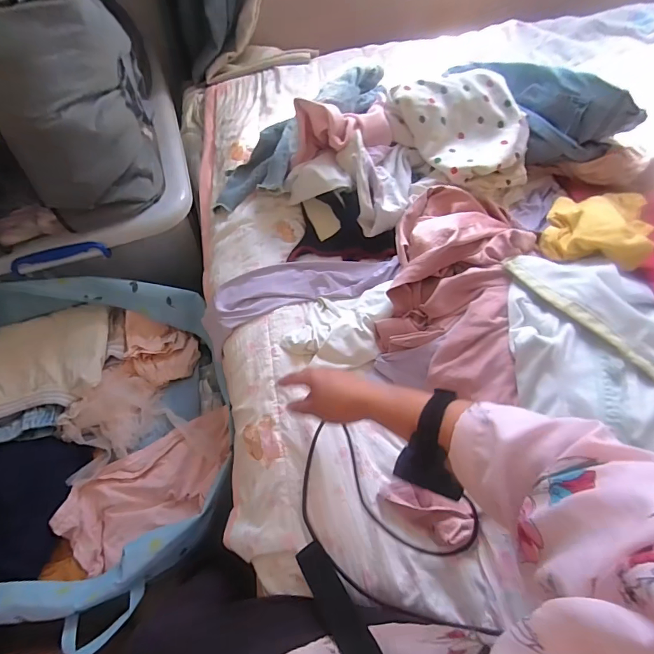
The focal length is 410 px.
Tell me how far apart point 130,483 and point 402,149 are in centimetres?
78.3

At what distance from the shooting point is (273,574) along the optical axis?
511 mm

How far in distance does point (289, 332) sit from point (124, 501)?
1.457 ft

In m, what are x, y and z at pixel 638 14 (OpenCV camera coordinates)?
(0.810, -0.811, 1.069)

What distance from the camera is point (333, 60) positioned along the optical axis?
1007mm

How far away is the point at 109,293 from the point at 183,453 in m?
0.373

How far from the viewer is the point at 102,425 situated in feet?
2.598

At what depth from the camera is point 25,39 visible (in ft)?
1.810

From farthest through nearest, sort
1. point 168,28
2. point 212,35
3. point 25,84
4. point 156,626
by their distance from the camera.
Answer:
point 168,28
point 212,35
point 25,84
point 156,626

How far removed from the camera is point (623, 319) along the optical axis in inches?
20.16

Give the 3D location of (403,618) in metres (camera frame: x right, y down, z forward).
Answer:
(0.079, 0.301, 0.424)

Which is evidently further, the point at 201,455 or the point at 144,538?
the point at 201,455

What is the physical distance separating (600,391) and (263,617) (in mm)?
462

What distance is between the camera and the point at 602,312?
1.700 feet

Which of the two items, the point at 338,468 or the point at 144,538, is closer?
the point at 338,468

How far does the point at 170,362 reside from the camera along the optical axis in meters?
0.864

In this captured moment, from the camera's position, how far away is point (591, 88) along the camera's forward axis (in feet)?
2.239

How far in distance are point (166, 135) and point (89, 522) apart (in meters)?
0.825

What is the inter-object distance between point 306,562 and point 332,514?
6.3cm

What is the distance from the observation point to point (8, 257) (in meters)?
0.793

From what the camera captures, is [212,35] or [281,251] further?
[212,35]

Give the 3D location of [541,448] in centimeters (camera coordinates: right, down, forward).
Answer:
(16.2, 9.2, 31.0)

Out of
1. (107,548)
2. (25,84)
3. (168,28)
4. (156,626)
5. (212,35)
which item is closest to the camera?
(156,626)
